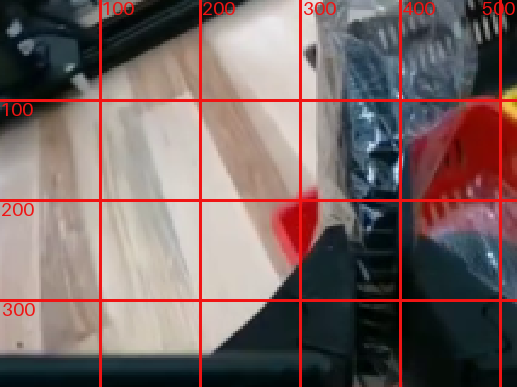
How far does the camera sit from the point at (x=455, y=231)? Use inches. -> About 8.9 in
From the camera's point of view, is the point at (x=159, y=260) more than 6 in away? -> Yes
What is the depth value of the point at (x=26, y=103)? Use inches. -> About 19.7 in
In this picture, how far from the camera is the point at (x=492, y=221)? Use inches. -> About 8.7 in
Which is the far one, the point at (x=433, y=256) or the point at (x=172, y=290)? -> The point at (x=172, y=290)
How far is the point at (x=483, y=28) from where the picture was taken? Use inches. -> About 12.7 in
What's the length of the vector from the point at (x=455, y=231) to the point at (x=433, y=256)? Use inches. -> About 6.0 in
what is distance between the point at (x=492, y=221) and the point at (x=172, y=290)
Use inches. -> About 6.7 in
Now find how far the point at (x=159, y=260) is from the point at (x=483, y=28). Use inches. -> About 9.8 in
